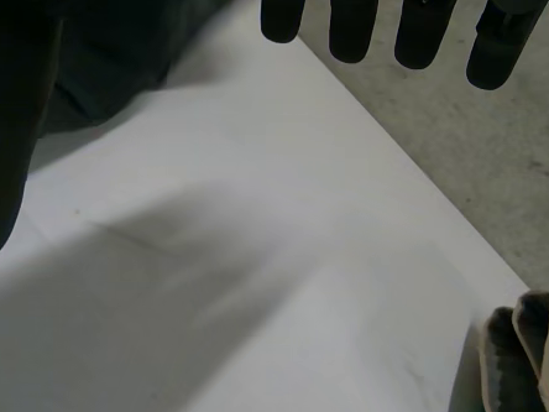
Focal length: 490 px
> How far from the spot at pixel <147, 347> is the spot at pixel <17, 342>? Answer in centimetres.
They're about 5.3 centimetres apart.
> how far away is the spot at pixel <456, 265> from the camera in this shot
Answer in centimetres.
Roughly 51.5 centimetres from the viewpoint.
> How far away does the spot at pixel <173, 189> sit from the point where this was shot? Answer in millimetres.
Roughly 287 millimetres.
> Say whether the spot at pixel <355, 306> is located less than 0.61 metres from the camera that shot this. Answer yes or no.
yes
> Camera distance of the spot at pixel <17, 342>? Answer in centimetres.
Estimated at 17.1 centimetres.
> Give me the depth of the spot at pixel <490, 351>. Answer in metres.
The camera is 0.348 metres from the spot at pixel <490, 351>.
